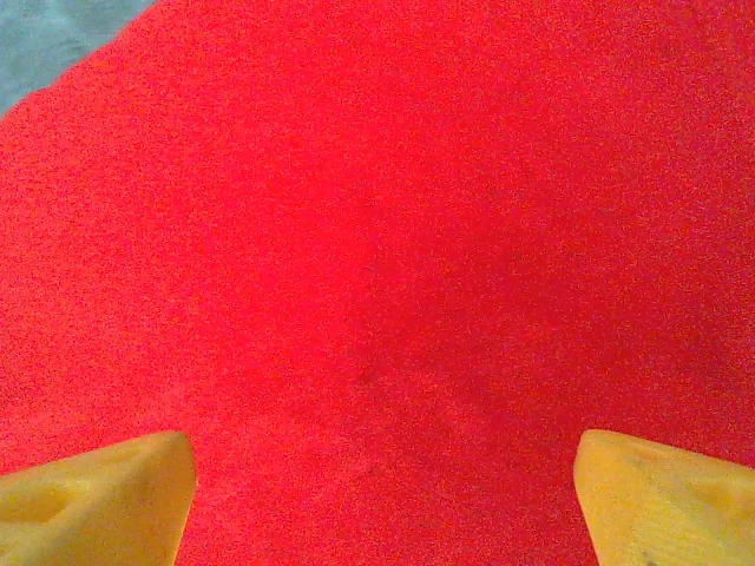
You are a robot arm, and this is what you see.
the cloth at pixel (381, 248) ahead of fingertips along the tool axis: 0.04 m
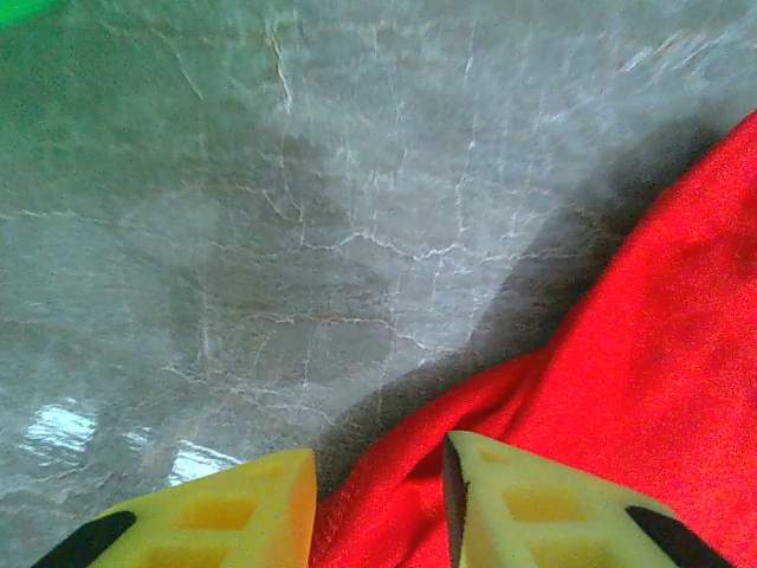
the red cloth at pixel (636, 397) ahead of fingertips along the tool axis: 0.03 m
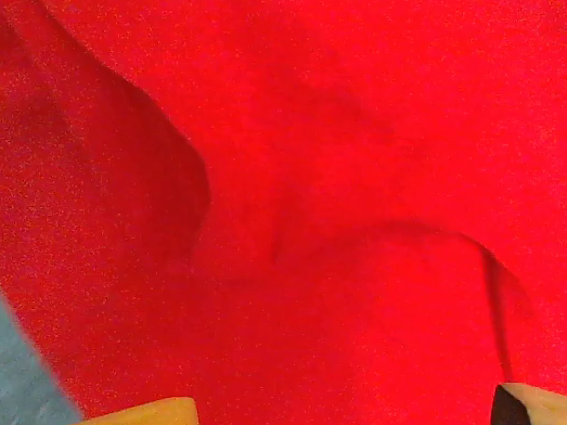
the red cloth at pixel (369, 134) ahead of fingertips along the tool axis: 0.06 m
